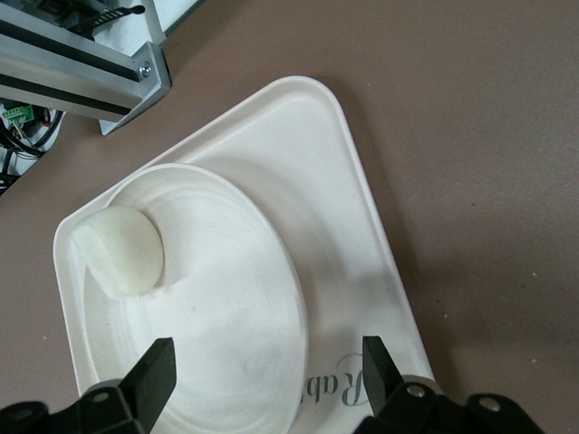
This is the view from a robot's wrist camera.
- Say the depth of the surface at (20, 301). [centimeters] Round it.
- 39 centimeters.
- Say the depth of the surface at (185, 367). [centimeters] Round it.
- 25 centimeters.
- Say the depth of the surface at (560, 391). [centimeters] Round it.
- 15 centimeters.
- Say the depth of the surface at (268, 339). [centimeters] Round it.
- 21 centimeters.
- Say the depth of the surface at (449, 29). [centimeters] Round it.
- 16 centimeters.
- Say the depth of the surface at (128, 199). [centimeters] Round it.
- 26 centimeters.
